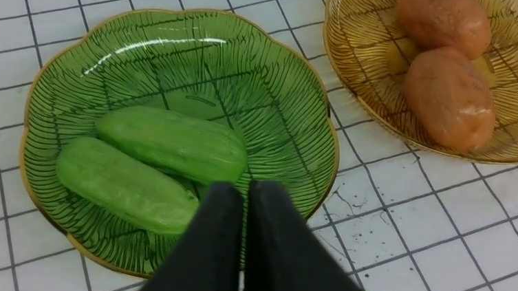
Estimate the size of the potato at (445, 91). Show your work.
Physical size ≈ 9.2 cm
Edge pixels: (418, 54), (484, 144)
Apparent size = √((484 - 418)² + (144 - 54)²) = 112 px
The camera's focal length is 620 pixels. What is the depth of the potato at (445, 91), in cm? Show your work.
Distance = focal length · physical size / apparent size = 620 · 9.2 / 112 = 50.9 cm
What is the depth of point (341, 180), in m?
0.520
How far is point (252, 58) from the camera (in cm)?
56.2
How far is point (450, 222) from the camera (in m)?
0.507
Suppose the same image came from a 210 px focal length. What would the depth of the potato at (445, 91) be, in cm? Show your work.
Distance = focal length · physical size / apparent size = 210 · 9.2 / 112 = 17.2 cm
